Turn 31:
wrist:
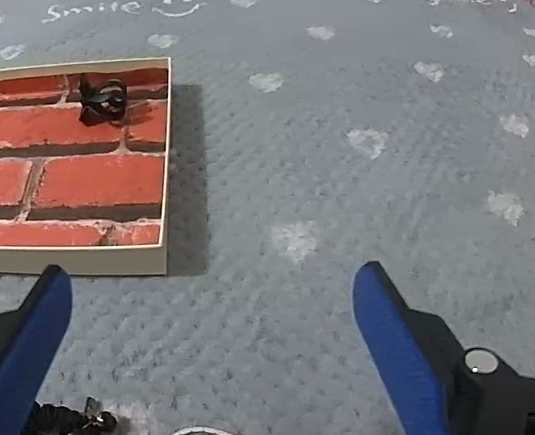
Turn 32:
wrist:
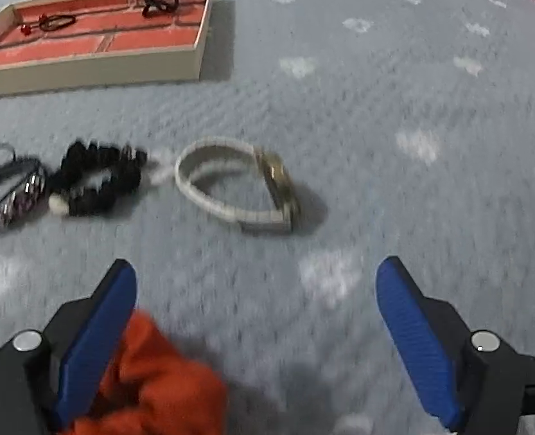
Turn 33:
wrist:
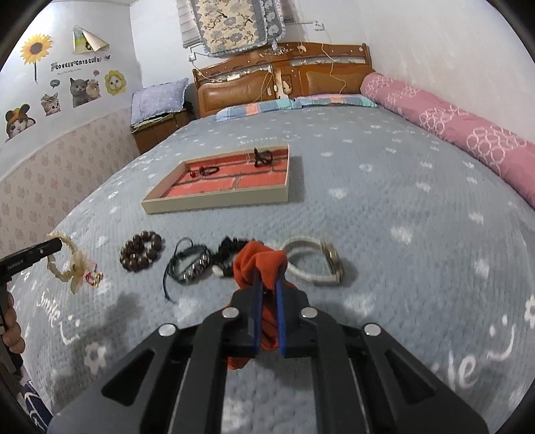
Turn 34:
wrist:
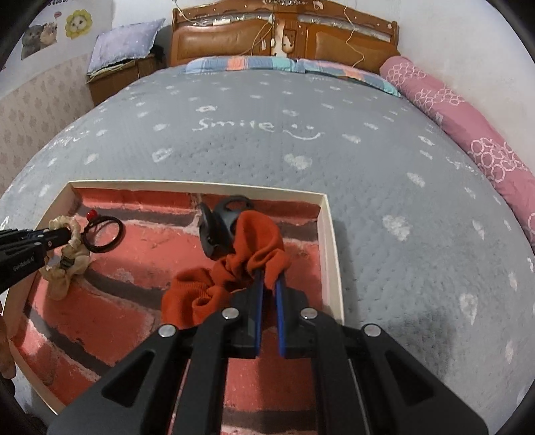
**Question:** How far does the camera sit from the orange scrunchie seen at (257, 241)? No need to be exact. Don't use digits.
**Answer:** Twelve centimetres.

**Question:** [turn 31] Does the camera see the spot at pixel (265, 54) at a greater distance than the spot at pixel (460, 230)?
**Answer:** Yes.

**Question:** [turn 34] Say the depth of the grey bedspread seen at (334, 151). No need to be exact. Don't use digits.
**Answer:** Thirty-one centimetres.

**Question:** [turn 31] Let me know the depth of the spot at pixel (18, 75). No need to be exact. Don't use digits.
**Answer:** Forty-three centimetres.

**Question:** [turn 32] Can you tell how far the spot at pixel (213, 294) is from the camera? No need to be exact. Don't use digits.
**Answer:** Twenty-one centimetres.

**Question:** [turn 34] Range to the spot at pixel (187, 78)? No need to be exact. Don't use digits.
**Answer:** Seventy-seven centimetres.

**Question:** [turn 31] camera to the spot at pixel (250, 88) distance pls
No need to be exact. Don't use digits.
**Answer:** Forty-eight centimetres.

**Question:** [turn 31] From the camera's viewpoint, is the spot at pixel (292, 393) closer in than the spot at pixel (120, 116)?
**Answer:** Yes.

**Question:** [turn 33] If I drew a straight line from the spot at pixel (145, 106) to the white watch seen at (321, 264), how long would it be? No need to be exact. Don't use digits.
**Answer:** Two hundred twenty-seven centimetres.

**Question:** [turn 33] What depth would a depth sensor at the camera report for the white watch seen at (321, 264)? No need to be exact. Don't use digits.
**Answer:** Twenty-five centimetres.

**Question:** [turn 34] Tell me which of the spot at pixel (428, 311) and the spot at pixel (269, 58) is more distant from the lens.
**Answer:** The spot at pixel (269, 58).

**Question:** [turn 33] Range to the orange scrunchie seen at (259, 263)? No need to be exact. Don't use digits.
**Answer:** Eleven centimetres.

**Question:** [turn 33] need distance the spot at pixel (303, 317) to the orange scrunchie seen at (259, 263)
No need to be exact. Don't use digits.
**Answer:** Four centimetres.

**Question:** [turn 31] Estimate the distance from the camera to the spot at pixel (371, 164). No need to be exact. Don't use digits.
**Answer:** Forty-one centimetres.

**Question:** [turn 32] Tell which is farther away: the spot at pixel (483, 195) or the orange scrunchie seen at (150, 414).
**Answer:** The spot at pixel (483, 195).

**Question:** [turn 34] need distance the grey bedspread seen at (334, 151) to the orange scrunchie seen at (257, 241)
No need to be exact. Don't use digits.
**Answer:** Twenty-five centimetres.

